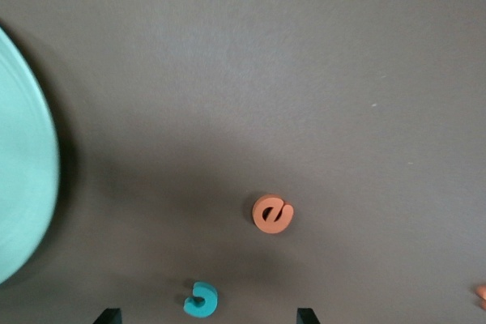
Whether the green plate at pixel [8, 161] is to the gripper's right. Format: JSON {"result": false}
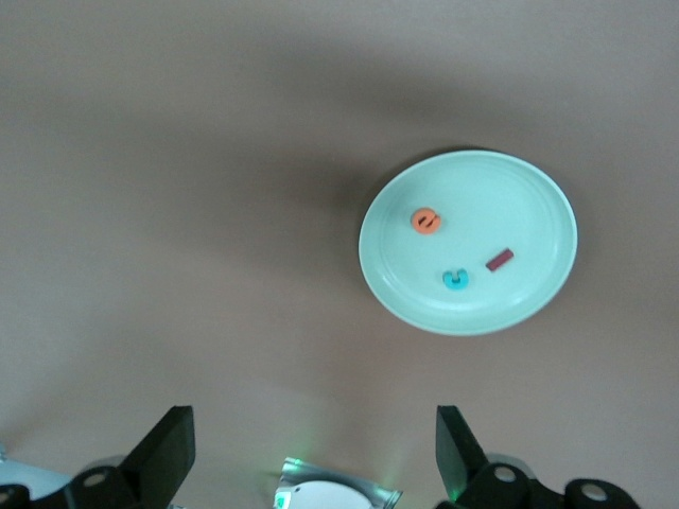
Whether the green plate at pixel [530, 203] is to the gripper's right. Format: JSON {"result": true}
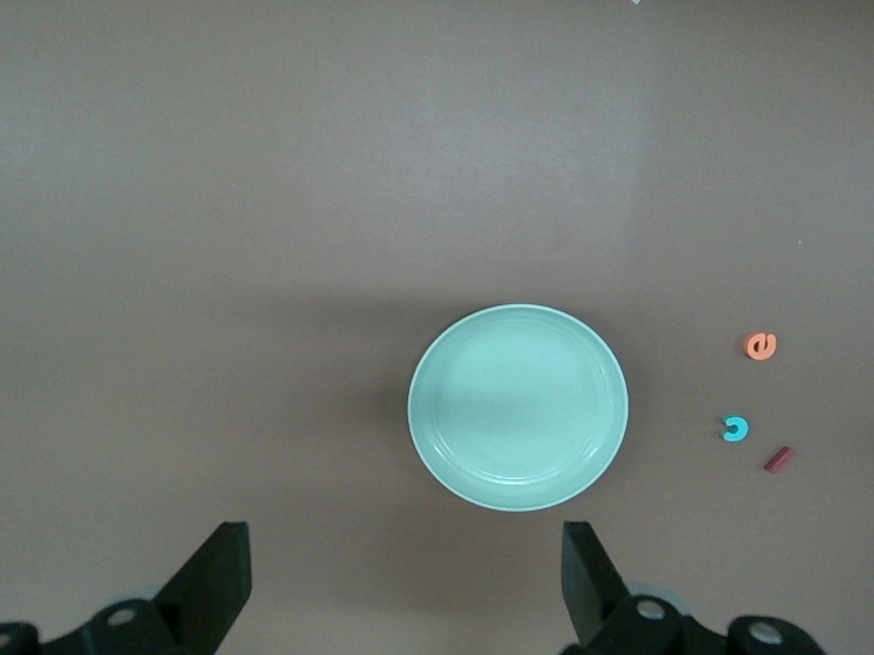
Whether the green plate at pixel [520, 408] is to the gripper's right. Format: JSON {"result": true}
